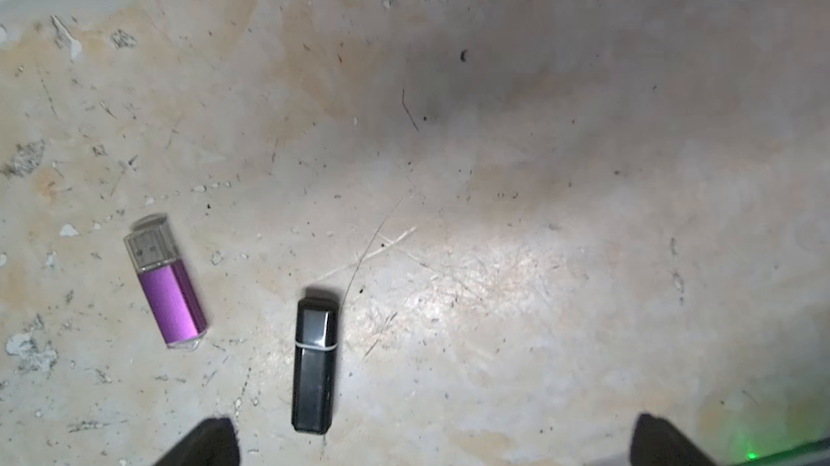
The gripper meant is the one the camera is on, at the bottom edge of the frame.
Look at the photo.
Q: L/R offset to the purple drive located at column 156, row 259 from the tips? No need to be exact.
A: 108 mm left
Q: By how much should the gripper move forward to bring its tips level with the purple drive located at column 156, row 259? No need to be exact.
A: 91 mm
